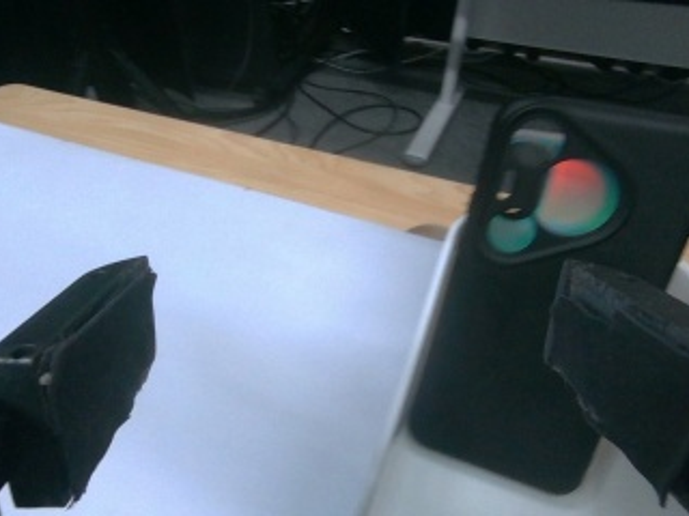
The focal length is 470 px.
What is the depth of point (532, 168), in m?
0.18
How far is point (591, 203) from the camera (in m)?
0.18
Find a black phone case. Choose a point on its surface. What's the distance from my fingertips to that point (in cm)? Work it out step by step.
Where the fingertips would meet: at (339, 284), depth ≈ 11.2 cm
Black phone case: at (496, 413), depth ≈ 20.8 cm
Forward = object depth − fingertip depth = 20.8 − 11.2 = 9.6 cm
Right of the fingertips ≈ 7.7 cm
Down from the fingertips ≈ 6.4 cm
Distance = √(forward² + right² + down²) = √(9.6² + 7.7² + 6.4²) = 13.9 cm
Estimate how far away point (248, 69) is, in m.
1.57
